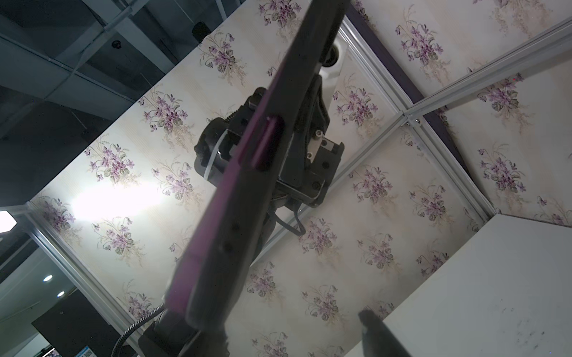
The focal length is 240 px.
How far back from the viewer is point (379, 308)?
0.757 meters

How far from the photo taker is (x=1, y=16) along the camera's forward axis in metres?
1.872

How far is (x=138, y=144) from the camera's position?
72.3cm

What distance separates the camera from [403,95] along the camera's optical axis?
2.337 feet

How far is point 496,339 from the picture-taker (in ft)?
1.466

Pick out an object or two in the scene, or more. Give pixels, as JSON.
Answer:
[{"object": "dark purple phone case", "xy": [265, 147]}]

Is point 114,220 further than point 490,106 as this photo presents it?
Yes

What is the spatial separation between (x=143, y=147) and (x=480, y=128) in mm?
931

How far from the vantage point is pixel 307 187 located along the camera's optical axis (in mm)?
221

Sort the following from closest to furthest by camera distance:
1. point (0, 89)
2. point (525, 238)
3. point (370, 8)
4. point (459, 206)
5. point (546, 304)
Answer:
point (546, 304), point (525, 238), point (370, 8), point (459, 206), point (0, 89)

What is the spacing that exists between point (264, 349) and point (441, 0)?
0.966 metres

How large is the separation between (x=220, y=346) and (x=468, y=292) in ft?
2.282

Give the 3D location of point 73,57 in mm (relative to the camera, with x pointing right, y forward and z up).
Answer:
(-1806, 2116, 954)

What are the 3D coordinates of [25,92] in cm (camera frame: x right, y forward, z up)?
(-206.8, 197.5, 63.4)

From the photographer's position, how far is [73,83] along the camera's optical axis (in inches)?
87.37

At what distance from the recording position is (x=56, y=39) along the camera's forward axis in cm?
204.5

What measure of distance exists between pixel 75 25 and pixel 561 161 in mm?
2991

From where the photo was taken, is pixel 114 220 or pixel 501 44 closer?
pixel 501 44
